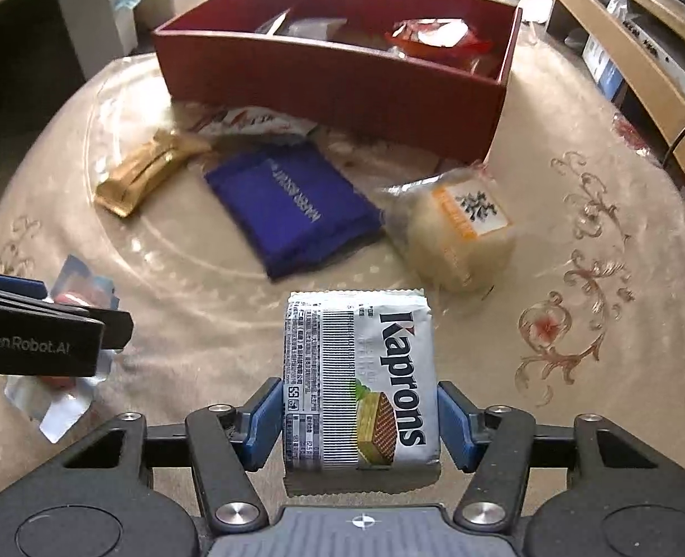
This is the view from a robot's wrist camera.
Does the camera see point (79, 17) at a greater distance than the round table located at (588, 230)? (Y/N) -> Y.
Could you check which is nearer to the camera, point (167, 415) or point (580, 16)? -> Point (167, 415).
Is point (285, 258) farther from the camera than point (187, 490), or is it the other way around? -> Point (285, 258).
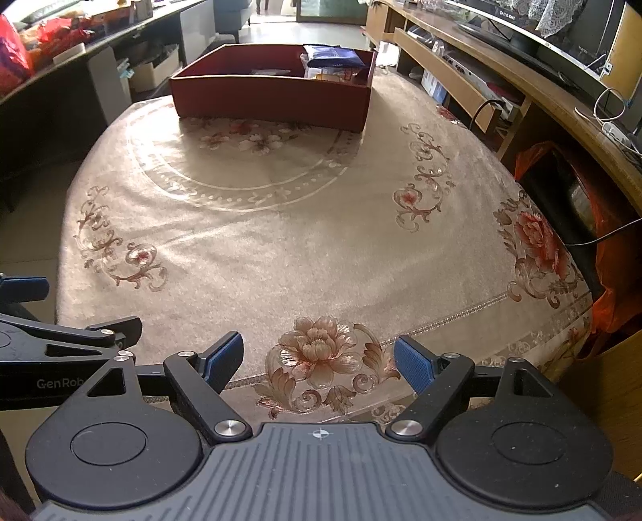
Does the camera see point (218, 411) at a greater distance than the wooden TV bench located at (522, 87)? (Y/N) -> N.
Could you check which is nearer to the camera, point (322, 402) or point (247, 51)? -> Point (322, 402).
Is point (285, 246) farther from the camera than point (374, 409), or is it the other way around? -> Point (285, 246).
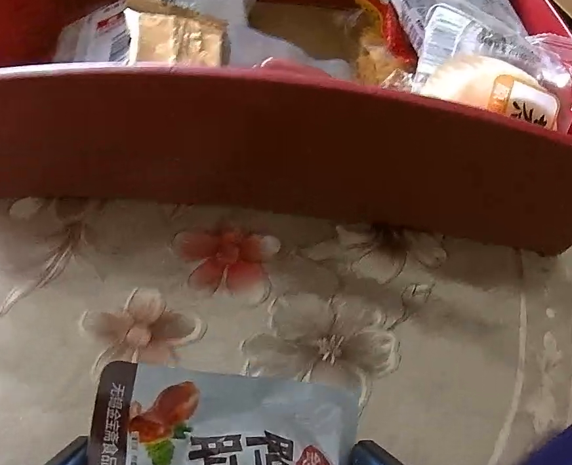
Does the camera see the red box located at (254, 167) at a greater distance than the grey pouch located at (221, 462)? (Y/N) -> Y.
Is point (344, 213) farther from the camera than point (111, 149), or is it the other way around? -> Point (344, 213).
